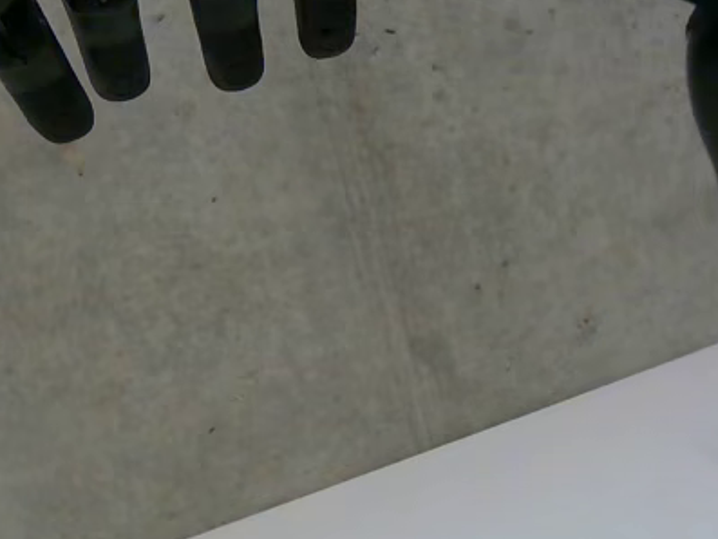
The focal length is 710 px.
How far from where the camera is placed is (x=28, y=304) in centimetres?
65.6

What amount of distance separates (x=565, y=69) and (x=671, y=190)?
0.602 feet

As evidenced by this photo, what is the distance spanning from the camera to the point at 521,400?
777 millimetres

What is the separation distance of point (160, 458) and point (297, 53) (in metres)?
0.418

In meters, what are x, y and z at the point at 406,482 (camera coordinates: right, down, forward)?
(0.047, 0.212, 0.695)

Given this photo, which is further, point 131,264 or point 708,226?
point 708,226

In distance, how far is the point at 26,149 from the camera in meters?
0.646

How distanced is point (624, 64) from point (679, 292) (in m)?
0.260

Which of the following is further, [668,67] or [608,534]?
[668,67]

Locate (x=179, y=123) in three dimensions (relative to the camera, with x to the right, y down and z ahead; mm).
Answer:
(-168, -136, 675)

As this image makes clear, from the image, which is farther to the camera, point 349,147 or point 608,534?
point 349,147

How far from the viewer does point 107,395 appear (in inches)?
26.71

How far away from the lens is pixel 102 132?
0.660 metres

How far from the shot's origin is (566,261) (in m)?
0.776

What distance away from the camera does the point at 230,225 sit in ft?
2.272

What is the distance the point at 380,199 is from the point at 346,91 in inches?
4.35

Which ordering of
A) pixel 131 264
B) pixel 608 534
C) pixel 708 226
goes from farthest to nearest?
pixel 708 226 → pixel 131 264 → pixel 608 534

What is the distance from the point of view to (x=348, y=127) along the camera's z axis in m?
0.711

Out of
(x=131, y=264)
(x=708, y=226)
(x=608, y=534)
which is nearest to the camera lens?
(x=608, y=534)

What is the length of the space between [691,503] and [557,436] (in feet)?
0.606

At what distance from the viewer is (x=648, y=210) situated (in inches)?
31.26

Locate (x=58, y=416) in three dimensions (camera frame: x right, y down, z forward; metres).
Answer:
(-0.290, 0.142, 0.669)

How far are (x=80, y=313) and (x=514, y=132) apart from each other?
1.544 ft
